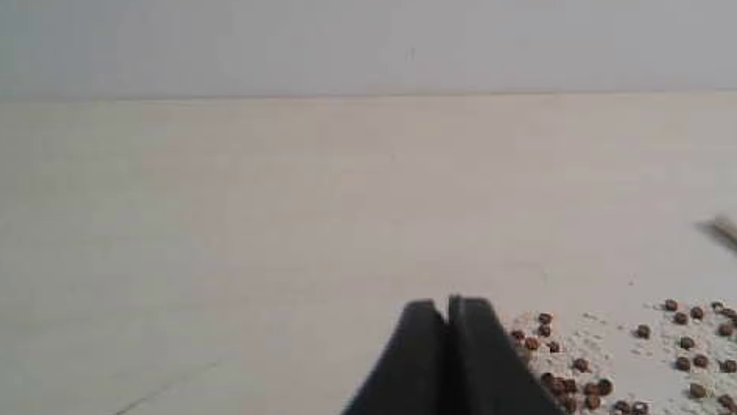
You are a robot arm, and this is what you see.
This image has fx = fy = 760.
(1) how much to nudge the hand left or right for the beans at [722, 397]
Give it in centimetres. Digits only. Positive means right.
Solution: 15.3
(2) How much farther forward along the tool axis is the beans at [722, 397] than the fingertips, in centimetres? Digits only.
Solution: 24.6
